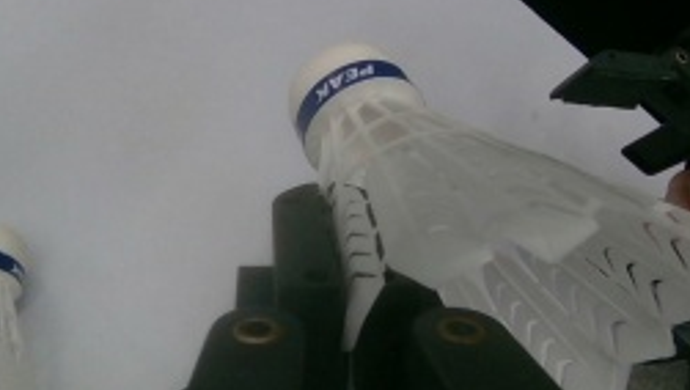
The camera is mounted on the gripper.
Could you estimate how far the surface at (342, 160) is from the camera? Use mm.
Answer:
About 102 mm.
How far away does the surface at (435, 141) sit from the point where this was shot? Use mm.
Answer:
About 97 mm.
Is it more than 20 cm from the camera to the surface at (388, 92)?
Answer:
No.
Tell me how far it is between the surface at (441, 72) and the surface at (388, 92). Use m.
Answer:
About 0.259 m.
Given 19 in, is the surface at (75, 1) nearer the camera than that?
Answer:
Yes.
